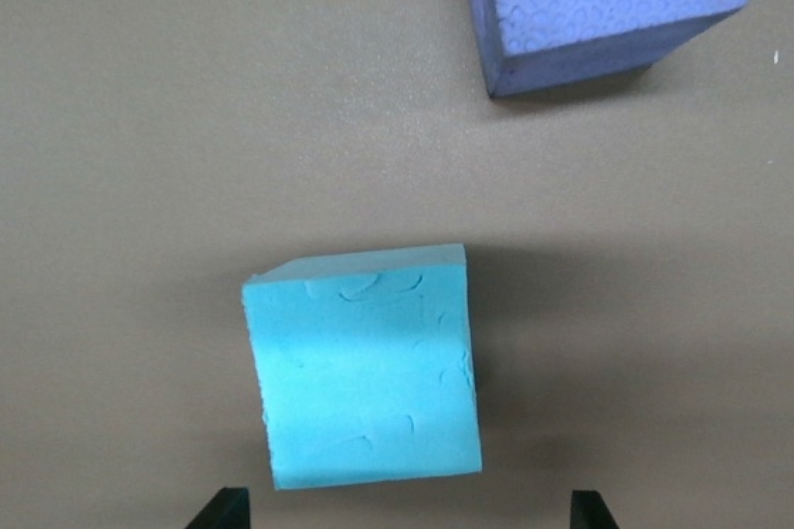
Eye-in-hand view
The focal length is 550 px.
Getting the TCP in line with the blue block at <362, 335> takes 1.3 centimeters left and 5.3 centimeters up.
